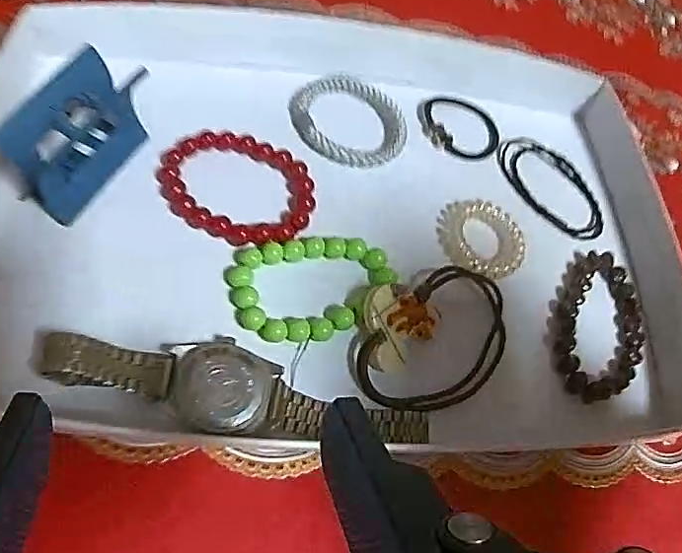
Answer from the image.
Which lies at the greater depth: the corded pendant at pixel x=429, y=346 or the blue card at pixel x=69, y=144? the corded pendant
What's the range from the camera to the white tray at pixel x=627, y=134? 32.3 cm
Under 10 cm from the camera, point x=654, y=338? no
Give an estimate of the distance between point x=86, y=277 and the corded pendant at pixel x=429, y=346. 14.7 cm
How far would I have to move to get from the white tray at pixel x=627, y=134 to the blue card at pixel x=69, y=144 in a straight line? 29.8 cm
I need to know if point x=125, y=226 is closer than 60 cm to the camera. yes
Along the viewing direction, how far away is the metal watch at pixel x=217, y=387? 21.6 cm
